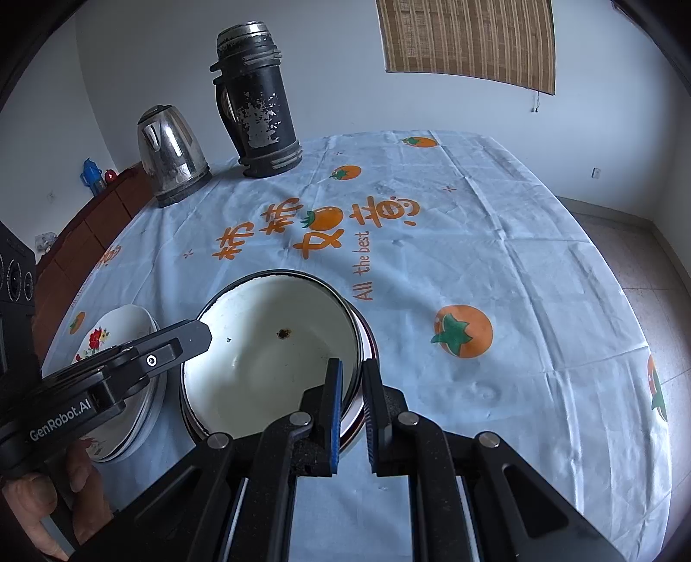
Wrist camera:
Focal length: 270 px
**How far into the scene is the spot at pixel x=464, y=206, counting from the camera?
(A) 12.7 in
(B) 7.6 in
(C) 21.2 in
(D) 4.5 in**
(A)

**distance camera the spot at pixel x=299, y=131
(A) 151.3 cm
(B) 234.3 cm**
(A)

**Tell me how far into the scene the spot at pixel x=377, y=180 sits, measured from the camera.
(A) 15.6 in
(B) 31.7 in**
(A)

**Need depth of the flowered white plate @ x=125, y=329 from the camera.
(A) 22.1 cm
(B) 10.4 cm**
(A)

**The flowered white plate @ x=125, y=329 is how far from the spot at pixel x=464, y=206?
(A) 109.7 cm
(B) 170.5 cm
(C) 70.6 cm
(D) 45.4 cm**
(D)

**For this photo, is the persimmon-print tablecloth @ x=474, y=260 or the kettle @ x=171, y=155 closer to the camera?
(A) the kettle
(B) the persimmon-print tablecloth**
(B)

